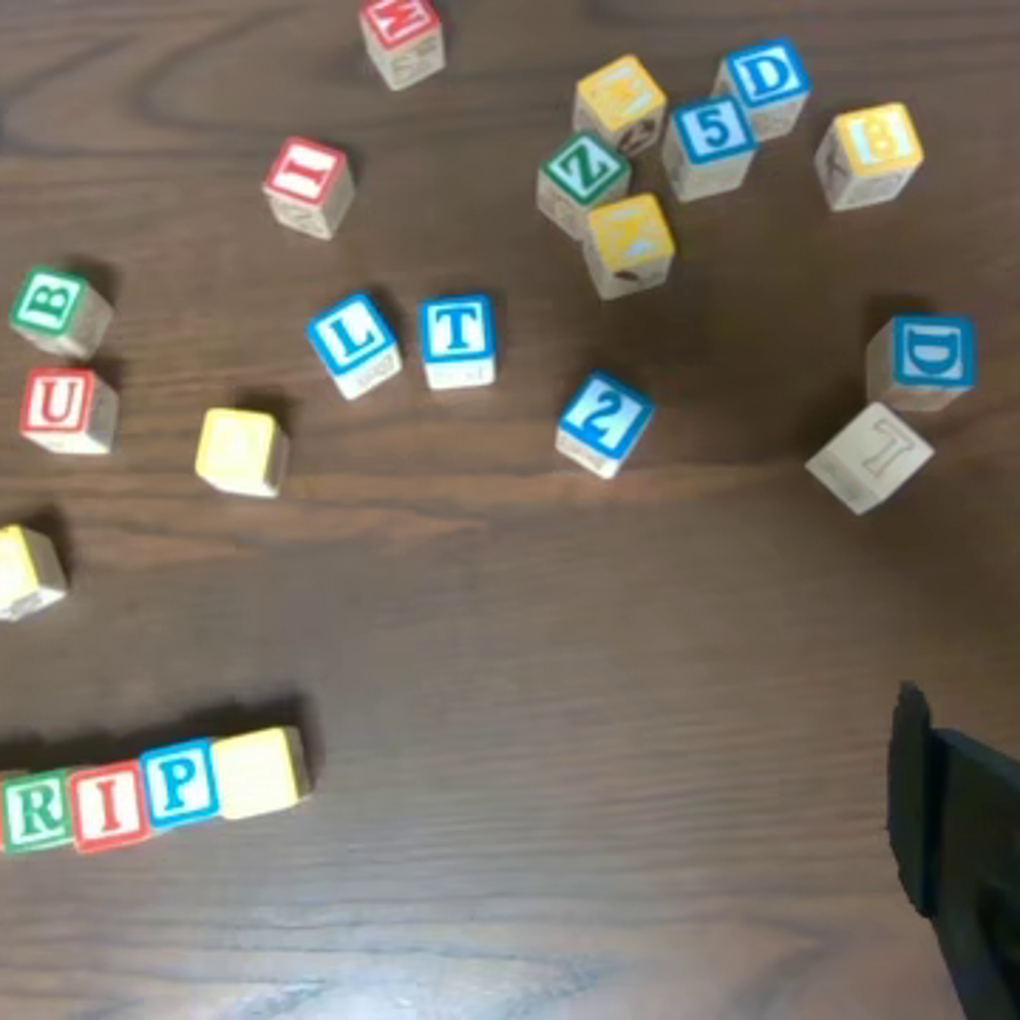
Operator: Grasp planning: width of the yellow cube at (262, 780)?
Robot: ~1.4 inches.
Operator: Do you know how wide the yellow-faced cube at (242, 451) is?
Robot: ~1.5 inches.
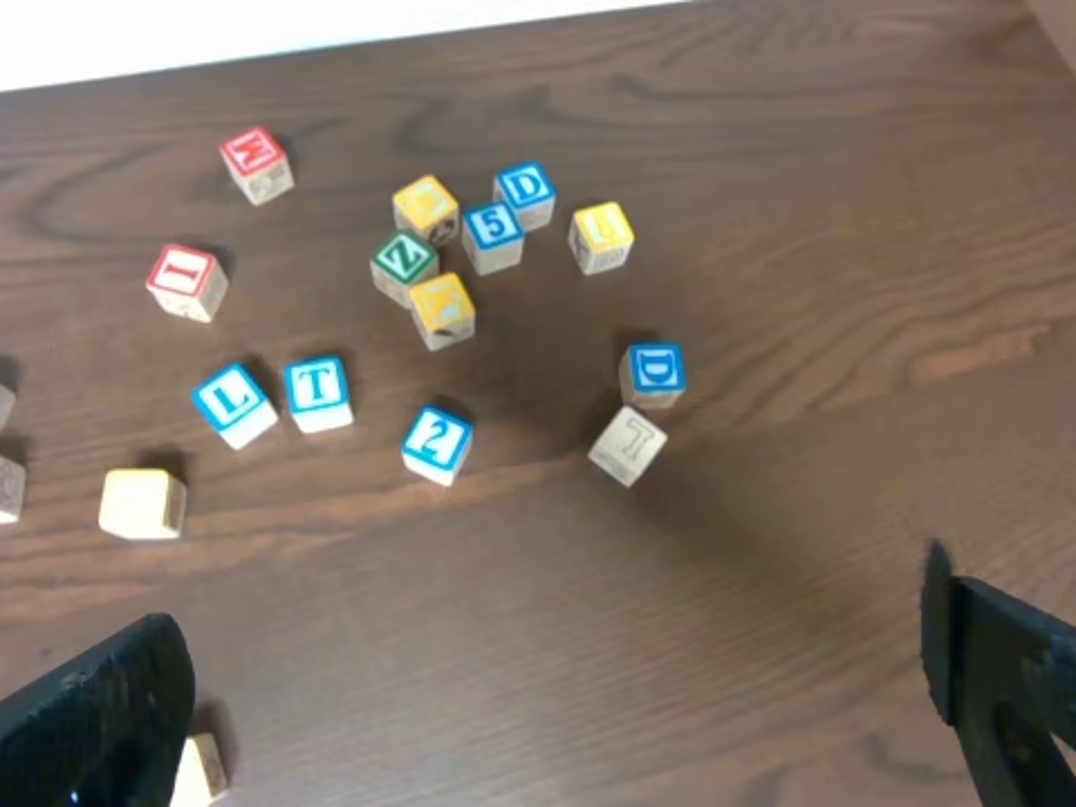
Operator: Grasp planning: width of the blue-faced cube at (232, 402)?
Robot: ~1.2 inches.
